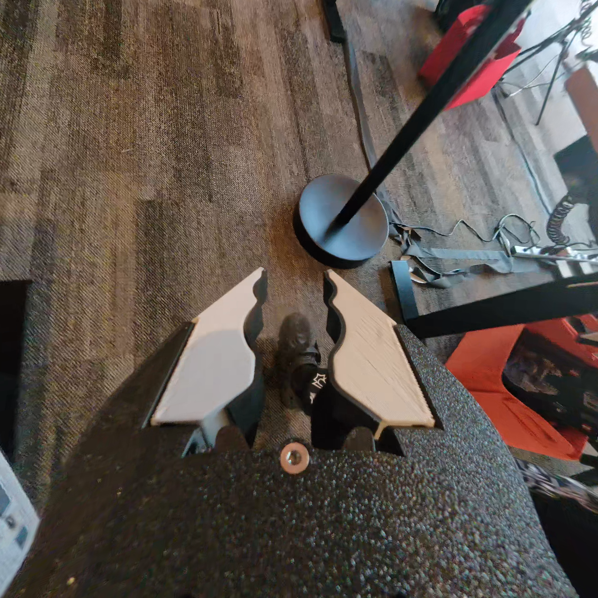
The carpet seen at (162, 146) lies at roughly 90.7 cm from the camera.
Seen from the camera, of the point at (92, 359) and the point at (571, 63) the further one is the point at (571, 63).
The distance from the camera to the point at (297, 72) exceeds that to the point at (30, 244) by 48.8 cm.
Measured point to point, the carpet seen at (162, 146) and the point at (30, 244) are 51.7 cm apart.
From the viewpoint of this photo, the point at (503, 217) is 132.4 cm away.
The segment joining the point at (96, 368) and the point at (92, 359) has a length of 2.7 cm.
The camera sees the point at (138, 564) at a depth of 3.9 cm.
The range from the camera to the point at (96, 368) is 67.7 cm.
